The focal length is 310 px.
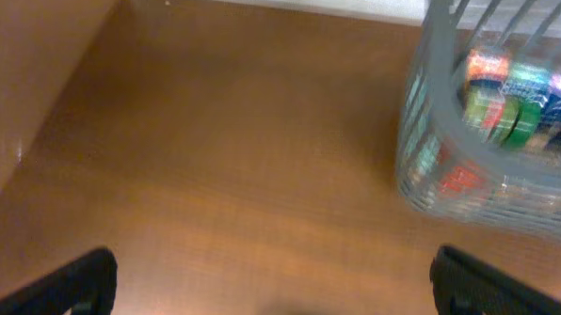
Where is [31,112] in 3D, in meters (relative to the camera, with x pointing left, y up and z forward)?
(0.434, 0.079, 0.533)

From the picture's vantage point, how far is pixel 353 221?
44.6cm

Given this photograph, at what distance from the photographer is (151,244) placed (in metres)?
0.456

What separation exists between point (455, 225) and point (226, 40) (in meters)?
0.506

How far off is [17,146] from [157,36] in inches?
12.38

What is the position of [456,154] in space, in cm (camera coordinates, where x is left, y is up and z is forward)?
(-13.1, 0.2, 22.4)

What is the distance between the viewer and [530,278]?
0.399 meters

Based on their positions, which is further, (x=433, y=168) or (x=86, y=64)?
(x=86, y=64)

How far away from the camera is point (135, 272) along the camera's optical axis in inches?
17.44

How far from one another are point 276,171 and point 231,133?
0.337 ft

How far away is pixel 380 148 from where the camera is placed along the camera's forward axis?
484 mm

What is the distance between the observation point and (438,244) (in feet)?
1.394

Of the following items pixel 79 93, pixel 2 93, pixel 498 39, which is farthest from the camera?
pixel 79 93

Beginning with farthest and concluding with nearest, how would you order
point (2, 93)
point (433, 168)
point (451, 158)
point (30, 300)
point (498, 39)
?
point (2, 93) → point (498, 39) → point (433, 168) → point (451, 158) → point (30, 300)

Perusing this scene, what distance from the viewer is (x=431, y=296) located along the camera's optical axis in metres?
0.401

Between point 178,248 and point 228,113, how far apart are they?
0.233 metres

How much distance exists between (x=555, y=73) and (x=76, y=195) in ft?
2.384

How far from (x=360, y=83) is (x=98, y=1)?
54.8 centimetres

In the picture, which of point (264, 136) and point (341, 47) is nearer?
point (264, 136)

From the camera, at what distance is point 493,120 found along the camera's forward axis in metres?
0.392

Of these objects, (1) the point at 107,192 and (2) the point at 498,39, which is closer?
(2) the point at 498,39

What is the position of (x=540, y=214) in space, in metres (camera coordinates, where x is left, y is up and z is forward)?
(-0.294, -0.065, 0.338)

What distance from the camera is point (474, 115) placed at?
39.6cm
